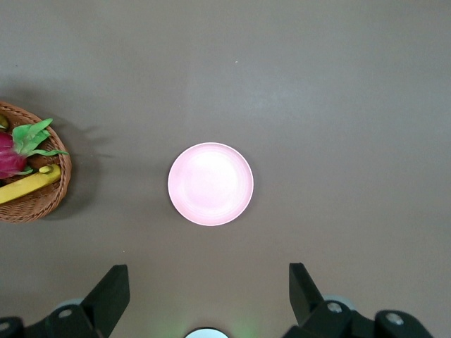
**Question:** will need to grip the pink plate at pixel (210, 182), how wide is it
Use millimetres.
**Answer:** Around 196 millimetres, I'd say.

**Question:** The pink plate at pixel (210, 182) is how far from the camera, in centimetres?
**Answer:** I'd estimate 64.4 centimetres.

